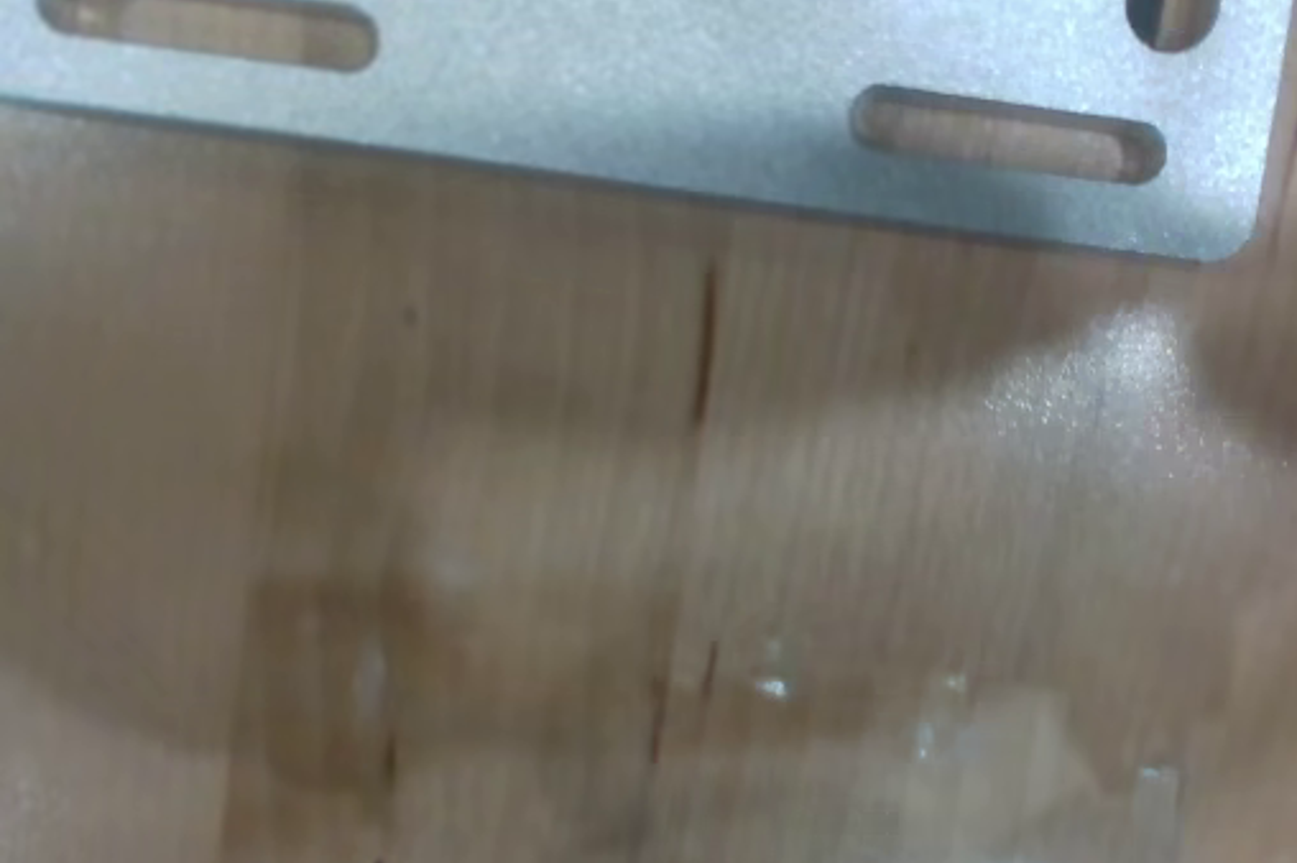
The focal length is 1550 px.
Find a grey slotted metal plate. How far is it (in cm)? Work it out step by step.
Position in the image: (659, 67)
Opposite edges: (42, 103), (1275, 103)
Apparent size = 1275 − 42 = 1233 px
Physical size ≈ 11.7 cm
Depth = focal length × physical size / apparent size = 1550 × 11.7 / 1233 = 14.7 cm
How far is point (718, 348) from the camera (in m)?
0.16
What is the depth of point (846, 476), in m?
0.16
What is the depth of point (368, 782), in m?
0.16
